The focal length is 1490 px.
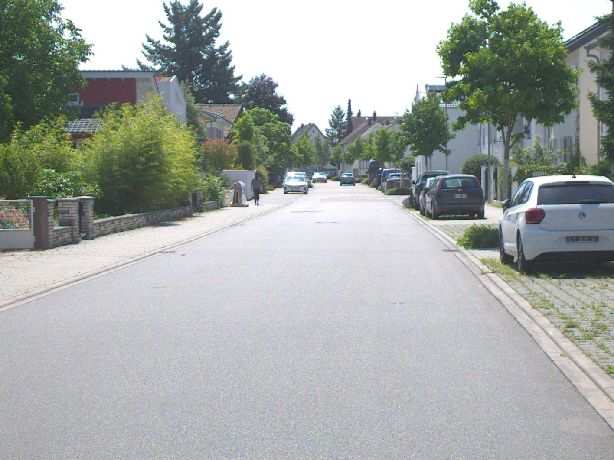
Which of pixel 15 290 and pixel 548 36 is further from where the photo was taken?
pixel 548 36

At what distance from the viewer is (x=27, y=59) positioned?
50.9 m

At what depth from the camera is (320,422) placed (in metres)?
9.26

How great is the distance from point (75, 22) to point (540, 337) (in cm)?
3963

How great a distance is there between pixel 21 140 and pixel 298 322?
30.1m

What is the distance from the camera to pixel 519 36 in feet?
100

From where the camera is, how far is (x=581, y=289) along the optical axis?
18925 millimetres

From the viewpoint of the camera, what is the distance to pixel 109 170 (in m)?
44.7

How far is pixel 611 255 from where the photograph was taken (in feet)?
70.0

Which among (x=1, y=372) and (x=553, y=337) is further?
(x=553, y=337)

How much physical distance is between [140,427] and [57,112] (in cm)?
4096

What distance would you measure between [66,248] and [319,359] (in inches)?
697

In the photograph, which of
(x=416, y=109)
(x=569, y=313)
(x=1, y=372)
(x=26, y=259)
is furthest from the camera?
(x=416, y=109)

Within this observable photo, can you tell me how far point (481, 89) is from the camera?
30421 millimetres

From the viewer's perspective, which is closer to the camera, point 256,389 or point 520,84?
point 256,389

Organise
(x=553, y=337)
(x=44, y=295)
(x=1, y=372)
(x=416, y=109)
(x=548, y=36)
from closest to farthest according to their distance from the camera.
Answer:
(x=1, y=372), (x=553, y=337), (x=44, y=295), (x=548, y=36), (x=416, y=109)

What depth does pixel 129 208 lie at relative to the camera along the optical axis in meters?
44.7

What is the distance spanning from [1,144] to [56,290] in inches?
967

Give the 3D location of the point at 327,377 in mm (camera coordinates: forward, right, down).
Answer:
(11207, 152, 1102)

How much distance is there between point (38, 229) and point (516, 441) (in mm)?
22030

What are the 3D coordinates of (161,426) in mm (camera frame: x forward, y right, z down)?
(8996, -874, 1182)

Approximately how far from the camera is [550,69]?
30.4m

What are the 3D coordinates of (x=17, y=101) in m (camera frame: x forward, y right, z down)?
(43.63, -8.47, -3.74)
